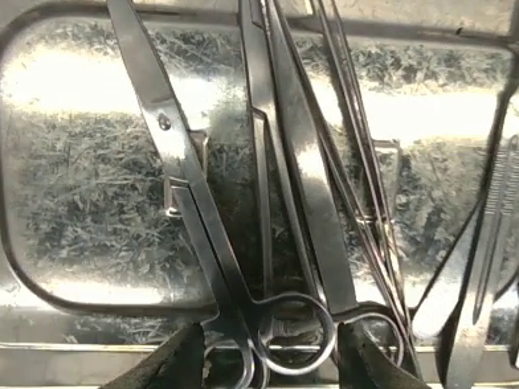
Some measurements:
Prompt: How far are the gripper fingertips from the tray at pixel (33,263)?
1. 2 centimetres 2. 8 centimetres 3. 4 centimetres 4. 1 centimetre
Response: 2. 8 centimetres

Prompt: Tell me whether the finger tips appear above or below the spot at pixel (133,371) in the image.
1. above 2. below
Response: 1. above

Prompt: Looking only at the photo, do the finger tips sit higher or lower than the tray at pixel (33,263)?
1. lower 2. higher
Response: 1. lower

